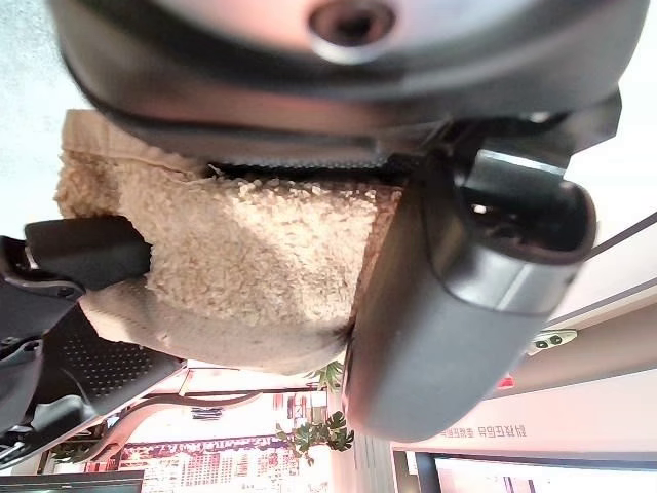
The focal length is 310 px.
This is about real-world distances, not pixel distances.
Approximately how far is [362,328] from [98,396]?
16.7cm

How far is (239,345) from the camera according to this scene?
99 millimetres

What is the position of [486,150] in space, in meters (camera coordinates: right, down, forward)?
(0.025, -0.019, 0.055)

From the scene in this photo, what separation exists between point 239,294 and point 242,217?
0.077ft

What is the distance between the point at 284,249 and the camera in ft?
0.271

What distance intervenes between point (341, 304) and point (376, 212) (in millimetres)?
27

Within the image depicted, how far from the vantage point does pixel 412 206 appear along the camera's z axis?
0.066 meters

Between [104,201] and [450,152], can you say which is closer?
[450,152]

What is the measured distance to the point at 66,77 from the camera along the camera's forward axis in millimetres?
614

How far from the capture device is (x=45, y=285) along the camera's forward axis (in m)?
0.110

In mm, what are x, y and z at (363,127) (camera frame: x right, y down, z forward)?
(4, -25, 60)

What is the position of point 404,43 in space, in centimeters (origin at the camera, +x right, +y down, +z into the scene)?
(0.9, -3.3, 4.8)

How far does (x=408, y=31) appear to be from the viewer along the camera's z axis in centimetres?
4.6

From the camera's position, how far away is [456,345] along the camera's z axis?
0.064 metres

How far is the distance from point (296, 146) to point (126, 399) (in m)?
0.186

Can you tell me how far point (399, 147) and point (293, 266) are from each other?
0.134 ft

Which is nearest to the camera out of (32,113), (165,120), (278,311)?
(165,120)

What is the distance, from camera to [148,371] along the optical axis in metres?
0.175

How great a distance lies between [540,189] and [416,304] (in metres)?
0.031

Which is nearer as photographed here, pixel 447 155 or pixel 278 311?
pixel 447 155

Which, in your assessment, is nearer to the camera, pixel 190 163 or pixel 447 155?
pixel 447 155

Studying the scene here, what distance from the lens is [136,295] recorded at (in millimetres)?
111

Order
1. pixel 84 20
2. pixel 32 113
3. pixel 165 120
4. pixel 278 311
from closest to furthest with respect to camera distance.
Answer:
1. pixel 84 20
2. pixel 165 120
3. pixel 278 311
4. pixel 32 113
